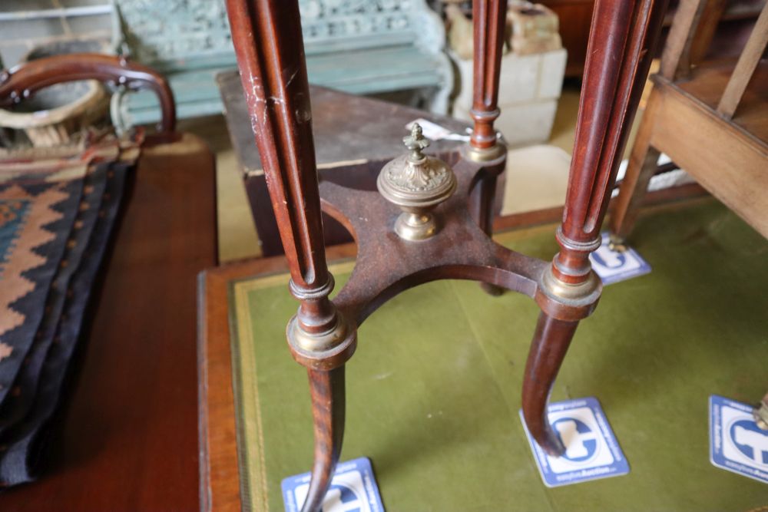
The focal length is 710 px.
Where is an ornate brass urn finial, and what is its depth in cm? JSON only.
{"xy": [416, 187], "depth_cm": 66.1}
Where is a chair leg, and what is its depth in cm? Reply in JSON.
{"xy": [636, 179], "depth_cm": 91.3}
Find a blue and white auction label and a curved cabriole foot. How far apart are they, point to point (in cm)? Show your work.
Blue and white auction label: pixel (579, 444), depth ≈ 77.3 cm
Curved cabriole foot: pixel (544, 378), depth ≈ 69.4 cm
Difference across the image ≈ 10.3 cm
Depth difference = 77.3 - 69.4 = 7.9 cm
Total distance = √(difference across the image² + depth difference²) = √(10.3² + 7.9²) = 13.0 cm
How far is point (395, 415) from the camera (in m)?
0.815
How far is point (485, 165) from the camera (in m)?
0.785
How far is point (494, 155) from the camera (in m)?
0.788
